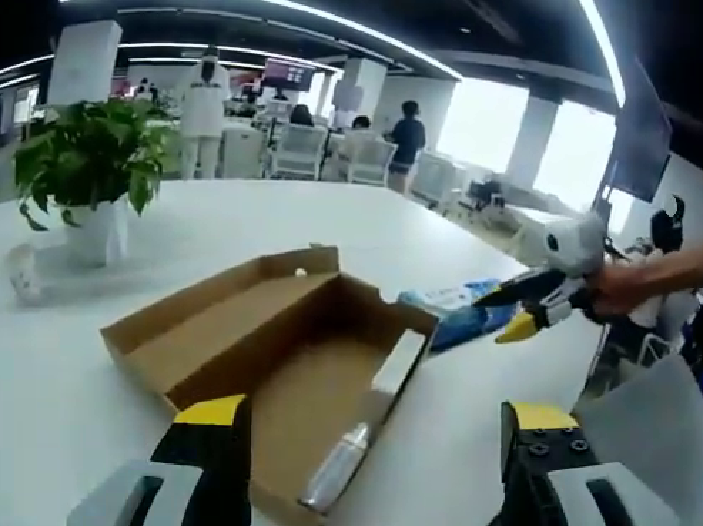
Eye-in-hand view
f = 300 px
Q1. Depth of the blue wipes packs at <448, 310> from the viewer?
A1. Roughly 0.444m from the viewpoint.

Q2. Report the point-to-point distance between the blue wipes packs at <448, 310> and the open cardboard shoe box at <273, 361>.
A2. roughly 0.269m

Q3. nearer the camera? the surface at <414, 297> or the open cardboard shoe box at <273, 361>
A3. Looks like the open cardboard shoe box at <273, 361>.

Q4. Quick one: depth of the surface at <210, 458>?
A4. Estimated at 0.066m.

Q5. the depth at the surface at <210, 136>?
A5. 2.442m.

